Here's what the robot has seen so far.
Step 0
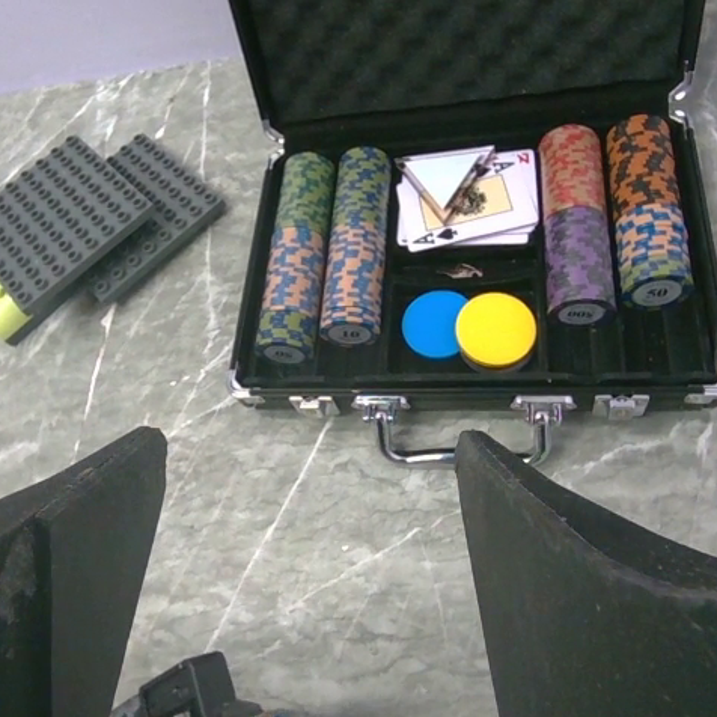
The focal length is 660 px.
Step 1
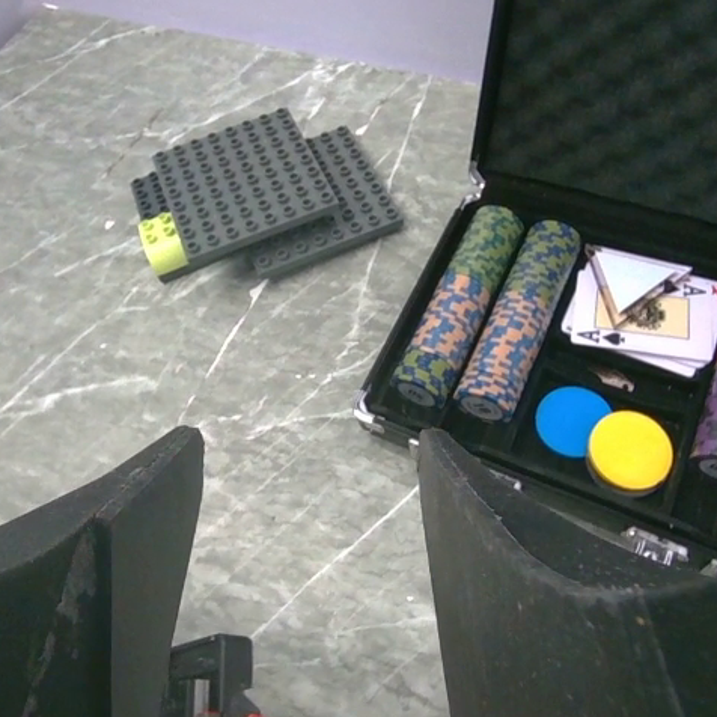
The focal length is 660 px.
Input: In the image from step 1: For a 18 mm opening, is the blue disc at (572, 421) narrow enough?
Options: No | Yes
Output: No
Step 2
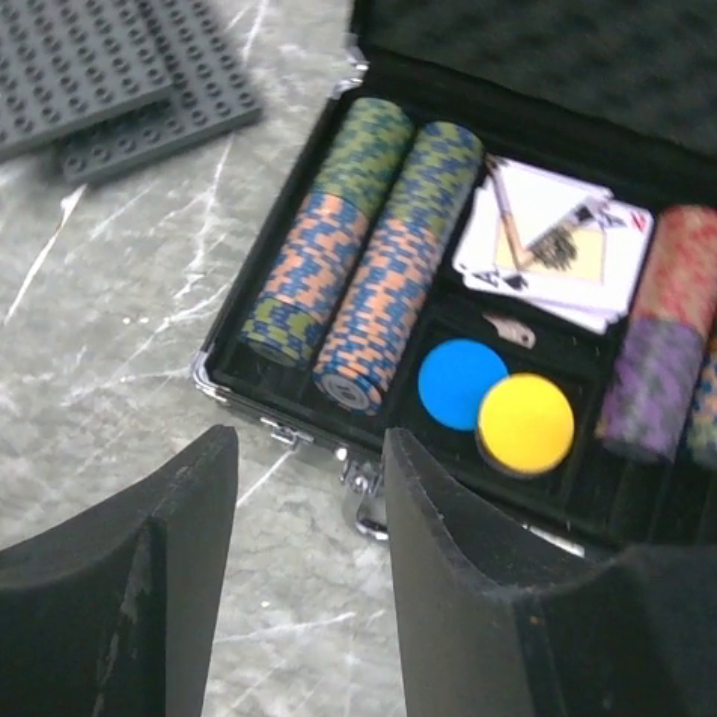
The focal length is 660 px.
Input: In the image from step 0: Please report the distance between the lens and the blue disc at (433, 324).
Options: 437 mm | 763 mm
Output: 437 mm
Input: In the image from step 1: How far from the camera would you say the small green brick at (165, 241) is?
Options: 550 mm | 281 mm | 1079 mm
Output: 550 mm
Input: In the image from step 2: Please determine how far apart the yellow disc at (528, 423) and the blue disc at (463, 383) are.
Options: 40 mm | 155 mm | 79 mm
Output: 40 mm
